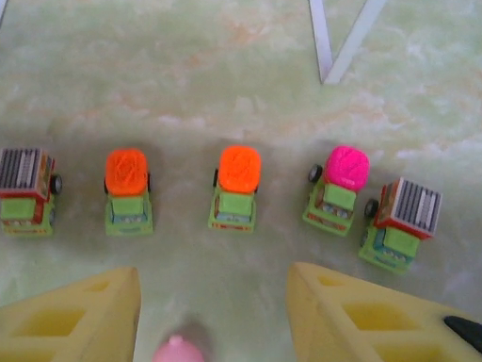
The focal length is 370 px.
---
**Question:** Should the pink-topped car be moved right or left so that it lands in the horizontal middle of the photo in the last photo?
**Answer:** left

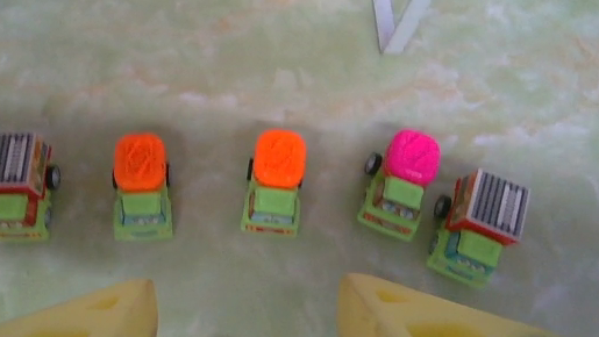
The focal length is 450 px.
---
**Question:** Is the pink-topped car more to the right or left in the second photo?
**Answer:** right

